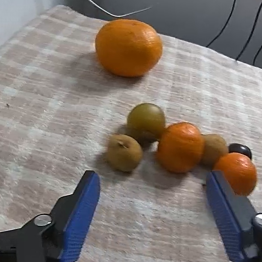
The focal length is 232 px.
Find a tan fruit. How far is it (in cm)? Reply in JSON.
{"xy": [124, 153], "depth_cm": 16.1}
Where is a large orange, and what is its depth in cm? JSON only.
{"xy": [129, 47], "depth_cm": 22.1}
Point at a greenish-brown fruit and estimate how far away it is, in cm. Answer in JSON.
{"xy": [145, 119], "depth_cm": 18.0}
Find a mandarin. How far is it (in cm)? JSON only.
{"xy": [179, 146], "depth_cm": 16.5}
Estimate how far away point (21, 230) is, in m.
0.067
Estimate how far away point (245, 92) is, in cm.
29.7
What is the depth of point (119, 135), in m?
0.169
